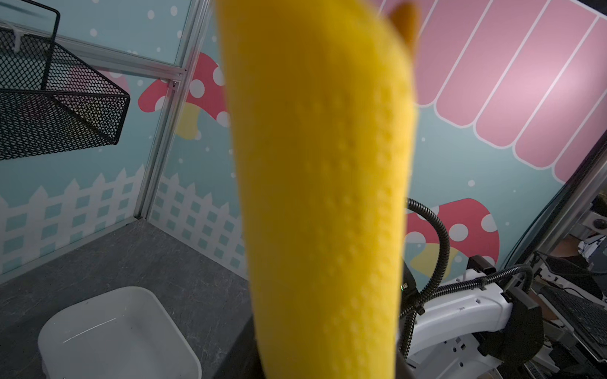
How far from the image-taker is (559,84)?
529mm

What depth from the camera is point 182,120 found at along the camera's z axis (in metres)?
0.74

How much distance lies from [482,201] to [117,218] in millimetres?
1011

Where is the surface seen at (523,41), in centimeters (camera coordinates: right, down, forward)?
(49.3, -31.0, 52.0)

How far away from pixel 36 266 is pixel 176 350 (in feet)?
1.19

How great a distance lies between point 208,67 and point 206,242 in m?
0.50

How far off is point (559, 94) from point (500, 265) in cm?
41.5

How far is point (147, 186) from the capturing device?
0.79 meters

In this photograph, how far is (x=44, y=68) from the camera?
398 millimetres

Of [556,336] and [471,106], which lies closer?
[471,106]

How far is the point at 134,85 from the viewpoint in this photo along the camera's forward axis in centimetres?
59.4

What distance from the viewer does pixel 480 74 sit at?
553 mm

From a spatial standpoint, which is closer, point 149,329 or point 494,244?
point 149,329

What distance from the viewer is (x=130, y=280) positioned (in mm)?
611

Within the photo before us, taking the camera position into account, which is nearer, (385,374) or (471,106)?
(385,374)

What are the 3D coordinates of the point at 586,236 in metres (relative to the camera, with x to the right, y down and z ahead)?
(0.684, 0.106, 0.580)

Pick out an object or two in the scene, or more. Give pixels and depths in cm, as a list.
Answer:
- white tub (117,340): 49.6 cm

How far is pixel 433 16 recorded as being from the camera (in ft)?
1.77
